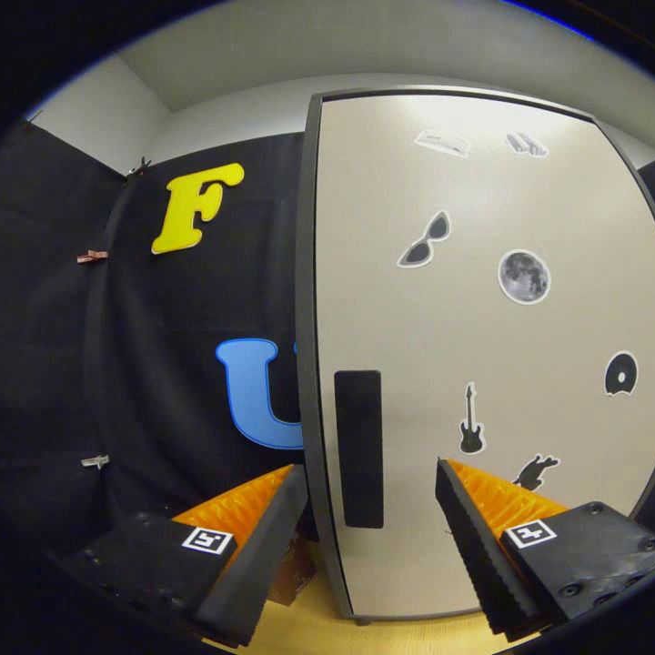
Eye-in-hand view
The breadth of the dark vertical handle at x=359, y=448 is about 3.2 cm.
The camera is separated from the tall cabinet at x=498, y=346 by 20.2 cm.
